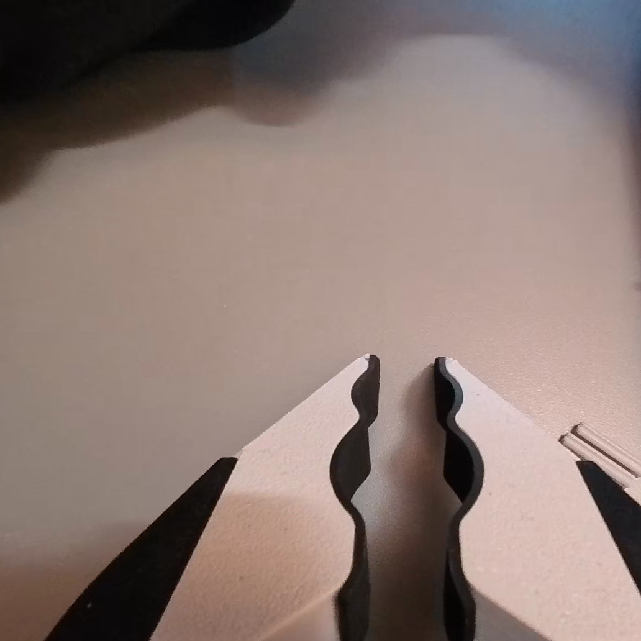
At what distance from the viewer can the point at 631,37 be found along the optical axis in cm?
20.3

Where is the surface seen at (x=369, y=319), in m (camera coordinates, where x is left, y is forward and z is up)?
(-0.017, 0.162, -0.001)

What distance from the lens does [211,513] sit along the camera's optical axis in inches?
3.22

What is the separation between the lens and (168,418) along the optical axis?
156 millimetres

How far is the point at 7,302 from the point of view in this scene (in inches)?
7.11

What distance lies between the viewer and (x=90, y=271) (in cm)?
18.2

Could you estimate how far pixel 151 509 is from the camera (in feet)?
0.474

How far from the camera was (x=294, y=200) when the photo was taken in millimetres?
186

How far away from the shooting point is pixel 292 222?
182 millimetres

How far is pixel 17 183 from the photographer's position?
0.660 ft
